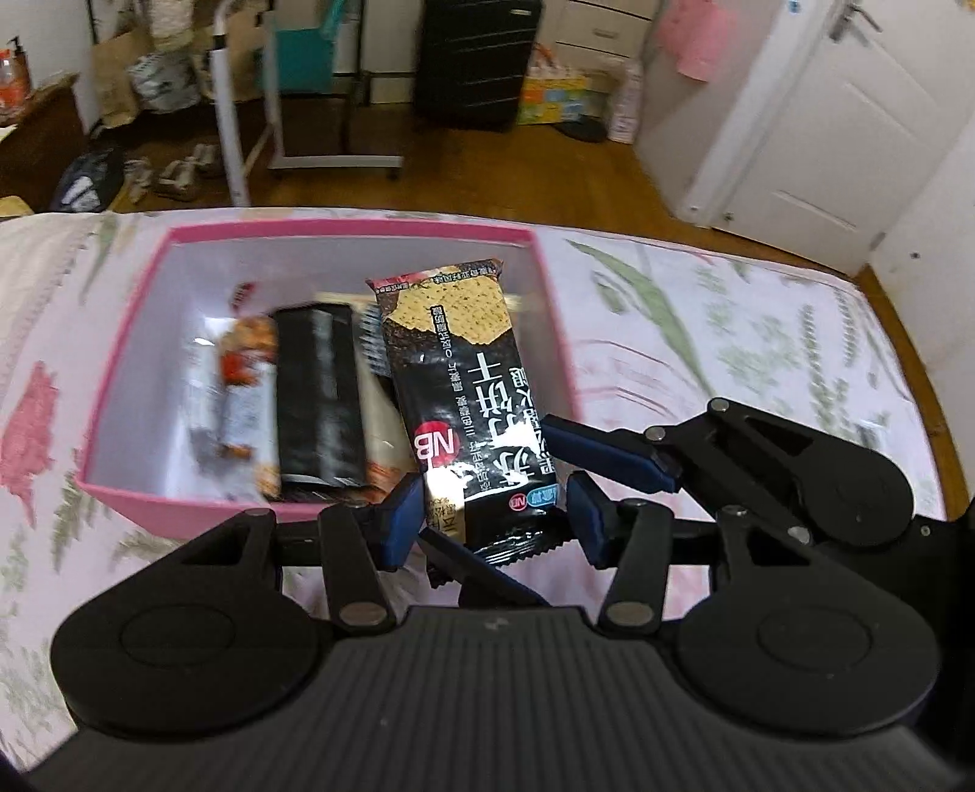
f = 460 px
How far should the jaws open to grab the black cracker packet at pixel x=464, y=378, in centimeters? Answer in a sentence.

The true width of the black cracker packet at pixel x=464, y=378 is 4.9 centimeters.

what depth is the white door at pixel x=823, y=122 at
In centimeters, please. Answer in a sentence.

The z-distance from the camera to the white door at pixel x=823, y=122 is 94.4 centimeters.

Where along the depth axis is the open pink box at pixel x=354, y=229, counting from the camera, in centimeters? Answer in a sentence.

The open pink box at pixel x=354, y=229 is at a depth of 30.6 centimeters.

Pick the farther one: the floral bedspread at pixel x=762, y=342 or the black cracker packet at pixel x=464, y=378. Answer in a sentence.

Seen from the camera, of the floral bedspread at pixel x=762, y=342 and the black cracker packet at pixel x=464, y=378 the further one is the floral bedspread.

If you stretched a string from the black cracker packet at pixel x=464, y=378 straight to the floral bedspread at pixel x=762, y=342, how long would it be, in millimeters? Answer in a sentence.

distance from the black cracker packet at pixel x=464, y=378 to the floral bedspread at pixel x=762, y=342 is roughly 433 millimeters

